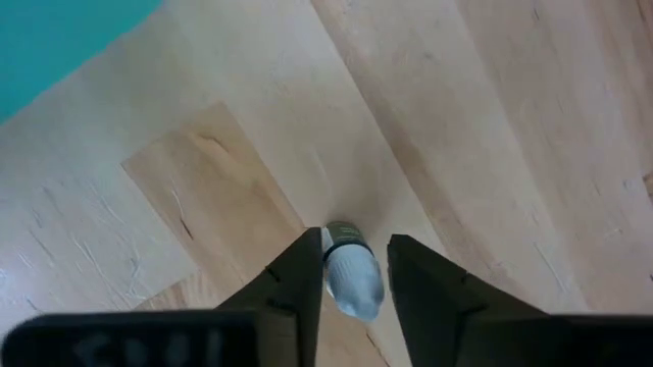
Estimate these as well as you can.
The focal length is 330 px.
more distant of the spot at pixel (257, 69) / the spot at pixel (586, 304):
the spot at pixel (586, 304)
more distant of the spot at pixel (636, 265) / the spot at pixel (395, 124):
the spot at pixel (636, 265)
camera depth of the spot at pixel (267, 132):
4.8 inches
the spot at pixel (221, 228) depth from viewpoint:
5.0 inches
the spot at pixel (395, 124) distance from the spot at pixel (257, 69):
2.1 inches
